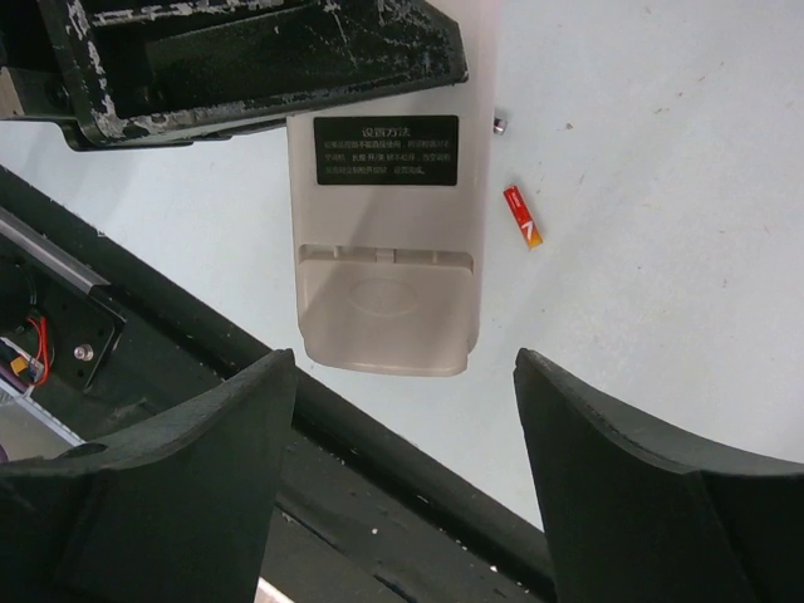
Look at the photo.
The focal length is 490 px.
Can u tell how long the black label is
(Unit: centimeters)
Answer:
3.7
Quick check: how far is the red battery seen at 515,197 from the black label seen at 411,150 (centimeters)?
Answer:
21.8
Which is further off, the red battery or the black label?
Answer:
red battery
gripper aperture needed for the black label (centimeters)?
Answer:
1.7
